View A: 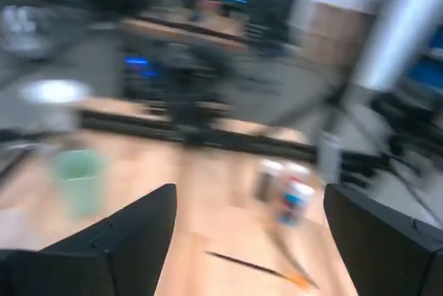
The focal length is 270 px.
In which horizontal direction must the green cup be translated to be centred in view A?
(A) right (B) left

(A)

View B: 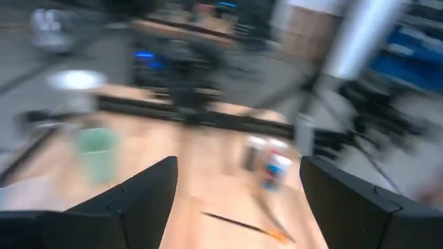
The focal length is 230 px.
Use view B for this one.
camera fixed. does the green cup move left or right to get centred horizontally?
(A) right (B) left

(A)

